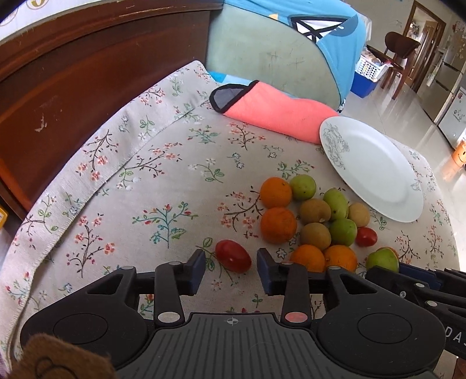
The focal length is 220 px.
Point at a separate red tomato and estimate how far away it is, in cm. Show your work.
Position in the image: (233, 256)
Opposite edges: (218, 242), (247, 270)
Size in the image = √((247 − 218)² + (270 − 242)²) = 40 px
True size ≈ 3.2 cm
Depth = focal length × true size / size in the image = 220 × 3.2 / 40 = 17.6 cm
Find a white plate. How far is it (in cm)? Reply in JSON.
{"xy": [376, 172], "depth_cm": 27.2}
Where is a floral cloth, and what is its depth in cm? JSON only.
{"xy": [151, 187], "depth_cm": 20.8}
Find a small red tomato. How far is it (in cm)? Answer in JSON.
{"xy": [366, 236], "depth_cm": 18.9}
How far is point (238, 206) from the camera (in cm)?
20.7
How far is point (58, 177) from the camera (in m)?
0.16
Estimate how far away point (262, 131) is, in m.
0.29
